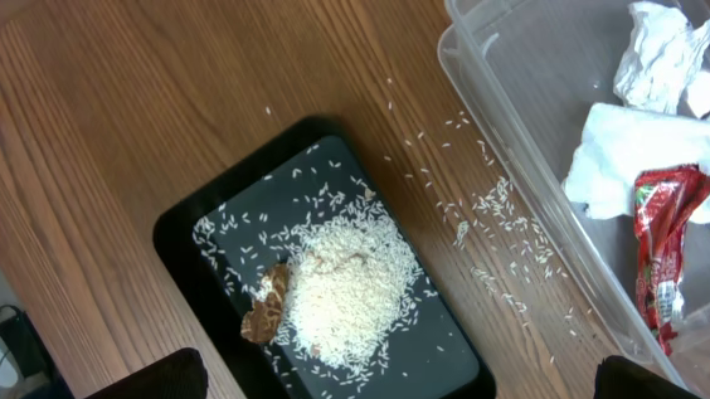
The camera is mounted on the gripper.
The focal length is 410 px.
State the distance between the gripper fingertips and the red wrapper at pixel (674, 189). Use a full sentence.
The red wrapper at pixel (674, 189) lies roughly 11.4 inches from the fingertips.

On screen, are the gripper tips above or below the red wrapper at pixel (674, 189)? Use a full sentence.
In the image, the gripper tips are below the red wrapper at pixel (674, 189).

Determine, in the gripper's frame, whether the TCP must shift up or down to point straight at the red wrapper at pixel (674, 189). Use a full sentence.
For pointing at the red wrapper at pixel (674, 189), the required vertical shift in the gripper's frame is down.

